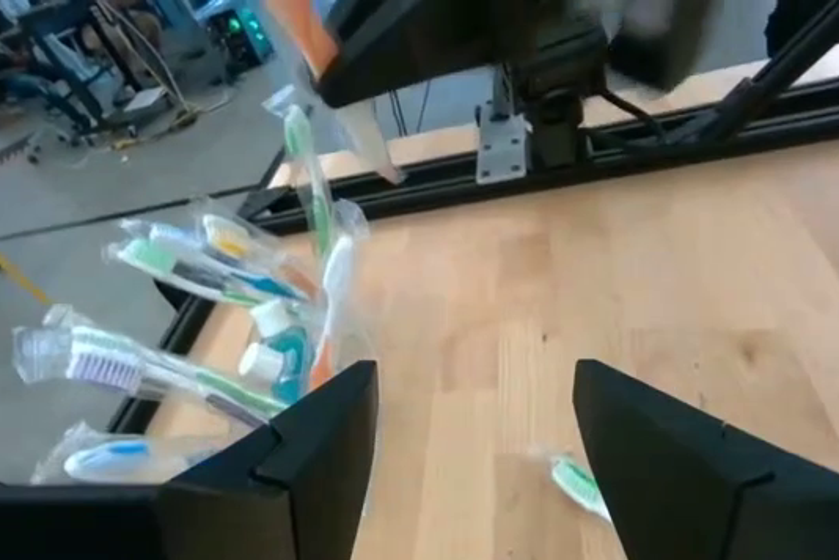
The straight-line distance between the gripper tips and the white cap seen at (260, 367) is 0.237 m.
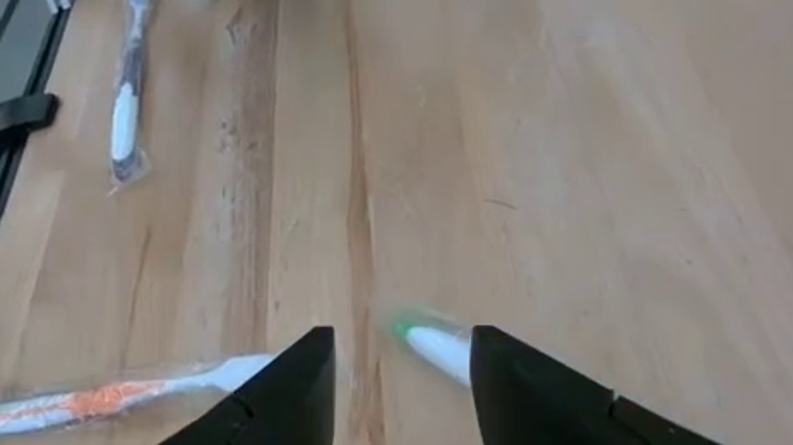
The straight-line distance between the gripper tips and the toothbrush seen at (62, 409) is 0.200 m.
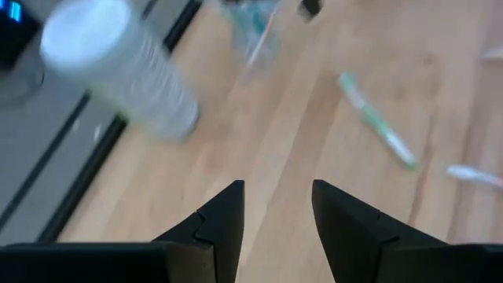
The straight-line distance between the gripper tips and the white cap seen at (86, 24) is 0.289 m.
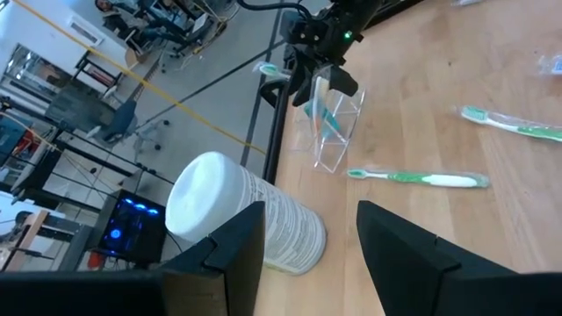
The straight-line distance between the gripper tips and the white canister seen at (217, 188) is 0.207 m.
